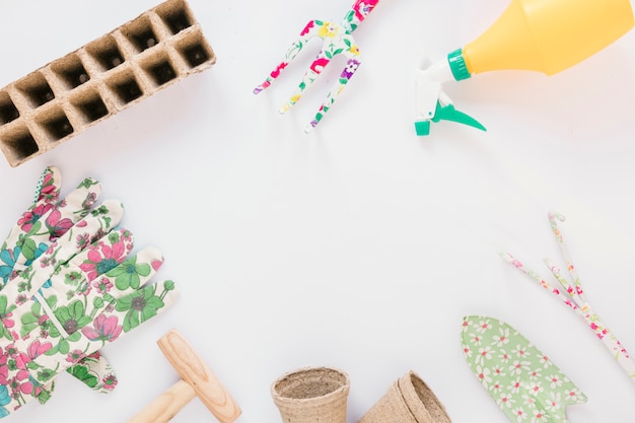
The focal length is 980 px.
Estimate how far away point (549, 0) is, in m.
0.96
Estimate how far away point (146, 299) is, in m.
1.07
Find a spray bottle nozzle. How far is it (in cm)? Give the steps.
Location: (436, 96)
Endpoints: (426, 57), (441, 120)
Size in the image = sqrt((441 - 426)**2 + (120 - 57)**2) = 65 px
True size ~ 6.8 cm
Depth = focal length * true size / size in the image = 980 * 6.8 / 65 = 102.5 cm
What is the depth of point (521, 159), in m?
1.05
